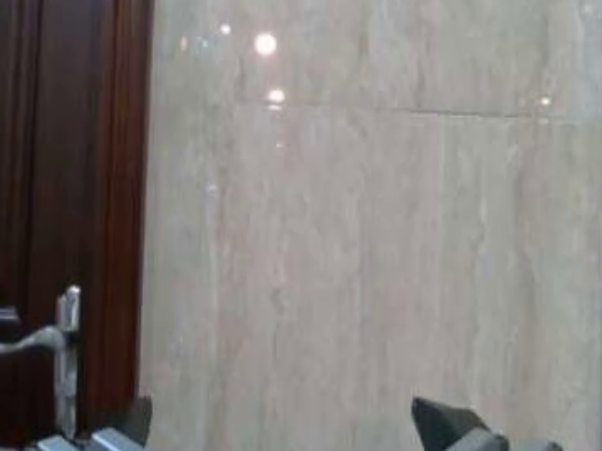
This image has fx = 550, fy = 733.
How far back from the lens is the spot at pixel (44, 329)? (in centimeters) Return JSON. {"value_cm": 64.2}
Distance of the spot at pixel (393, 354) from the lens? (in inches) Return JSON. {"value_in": 23.6}
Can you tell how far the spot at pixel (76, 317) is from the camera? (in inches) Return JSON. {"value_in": 26.5}
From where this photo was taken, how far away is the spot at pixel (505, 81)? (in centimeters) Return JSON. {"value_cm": 61.8}
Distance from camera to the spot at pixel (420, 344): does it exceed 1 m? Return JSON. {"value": false}
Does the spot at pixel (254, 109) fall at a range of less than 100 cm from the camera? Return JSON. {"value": true}
